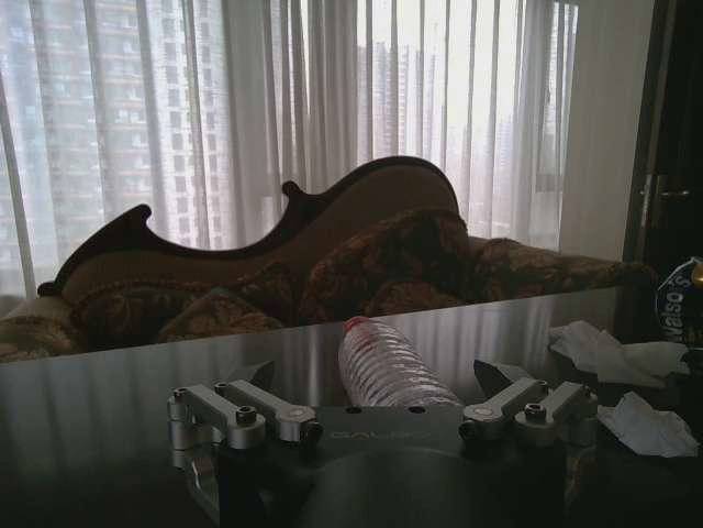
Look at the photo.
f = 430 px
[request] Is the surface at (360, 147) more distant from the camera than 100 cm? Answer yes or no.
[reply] Yes.
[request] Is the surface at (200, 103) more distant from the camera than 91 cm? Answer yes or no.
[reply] Yes.
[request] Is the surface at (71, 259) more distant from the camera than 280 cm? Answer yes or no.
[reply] No.
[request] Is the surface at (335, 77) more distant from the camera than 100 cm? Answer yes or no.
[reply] Yes.
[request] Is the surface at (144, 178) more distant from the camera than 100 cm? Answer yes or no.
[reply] Yes.
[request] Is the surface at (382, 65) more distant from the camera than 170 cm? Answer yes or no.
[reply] Yes.
